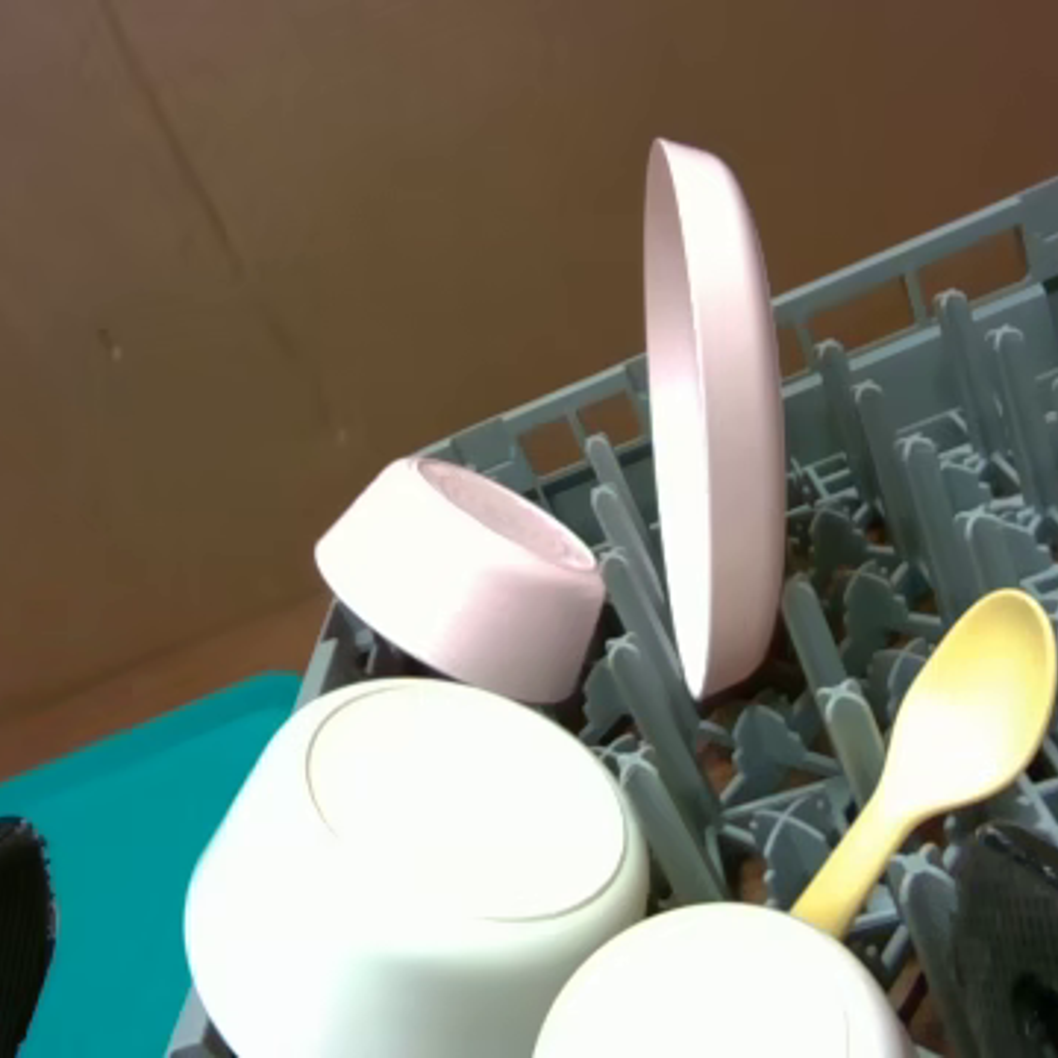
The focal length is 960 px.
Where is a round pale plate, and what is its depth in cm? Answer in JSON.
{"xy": [706, 289], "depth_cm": 24.7}
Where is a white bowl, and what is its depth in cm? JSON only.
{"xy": [421, 871], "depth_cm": 20.8}
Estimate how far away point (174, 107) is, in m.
0.532
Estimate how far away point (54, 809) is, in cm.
56.7
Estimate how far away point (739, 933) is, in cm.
15.5
